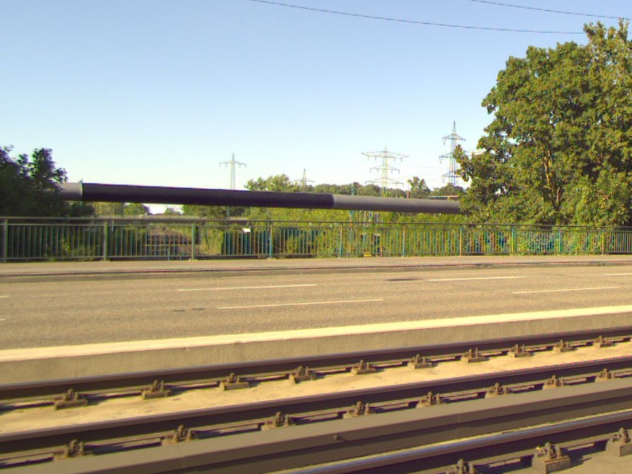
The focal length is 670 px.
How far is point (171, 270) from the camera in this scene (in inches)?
697

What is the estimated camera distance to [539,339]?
824cm

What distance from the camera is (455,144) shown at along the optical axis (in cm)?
3792

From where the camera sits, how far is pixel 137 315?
10.4m

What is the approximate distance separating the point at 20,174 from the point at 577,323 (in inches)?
875

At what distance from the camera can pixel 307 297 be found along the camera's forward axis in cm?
1263

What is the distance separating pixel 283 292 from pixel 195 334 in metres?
4.78

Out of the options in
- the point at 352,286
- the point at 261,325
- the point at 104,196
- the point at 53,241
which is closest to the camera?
the point at 261,325

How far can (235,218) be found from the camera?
21851 mm

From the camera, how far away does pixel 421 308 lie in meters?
11.0

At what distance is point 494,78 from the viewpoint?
3525 centimetres

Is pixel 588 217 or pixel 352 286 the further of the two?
pixel 588 217

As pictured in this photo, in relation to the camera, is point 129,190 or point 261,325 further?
point 129,190

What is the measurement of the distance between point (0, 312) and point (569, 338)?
839 cm

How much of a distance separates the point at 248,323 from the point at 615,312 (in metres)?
5.46

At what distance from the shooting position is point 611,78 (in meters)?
33.1

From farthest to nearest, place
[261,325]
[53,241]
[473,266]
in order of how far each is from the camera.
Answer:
[53,241] > [473,266] > [261,325]

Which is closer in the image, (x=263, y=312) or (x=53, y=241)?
(x=263, y=312)

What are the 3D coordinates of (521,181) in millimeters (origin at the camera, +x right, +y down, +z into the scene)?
(11626, -2994, 36543)

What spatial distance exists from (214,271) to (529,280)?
316 inches

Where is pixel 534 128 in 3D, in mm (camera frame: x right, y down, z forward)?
(10849, -5156, 31849)

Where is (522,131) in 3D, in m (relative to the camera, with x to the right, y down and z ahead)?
(10.57, -5.21, 32.99)

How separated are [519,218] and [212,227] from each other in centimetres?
1792
